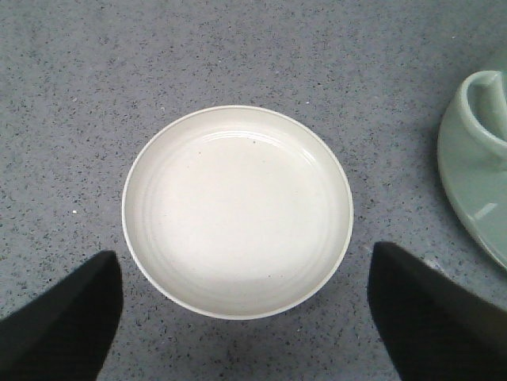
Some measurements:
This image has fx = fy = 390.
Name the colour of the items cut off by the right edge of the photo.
They are a pale greyish green.
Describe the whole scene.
An empty, round, off-white plate lies on a speckled grey surface. At the right edge, a pale green cup-like item and a rounded dish-like item of the same colour are partly in view. Two dark, blurry gripper fingers show in the lower corners, spread apart.
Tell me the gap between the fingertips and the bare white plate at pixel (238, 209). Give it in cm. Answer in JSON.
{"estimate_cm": 22.5}
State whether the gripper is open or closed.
It is open.
